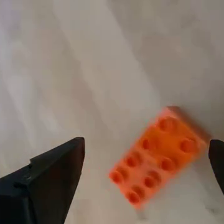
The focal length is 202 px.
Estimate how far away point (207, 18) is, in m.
0.122
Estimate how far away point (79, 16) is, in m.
0.167
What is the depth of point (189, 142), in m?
0.117
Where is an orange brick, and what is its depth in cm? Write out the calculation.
Position in the image: (159, 154)
Opposite edges: (136, 141), (173, 177)
Size in pixels = sqrt((173 - 136)**2 + (177 - 141)**2) = 52 px
Real size ~ 3.2 cm
Depth = focal length * real size / size in pixels = 202 * 3.2 / 52 = 12.4 cm
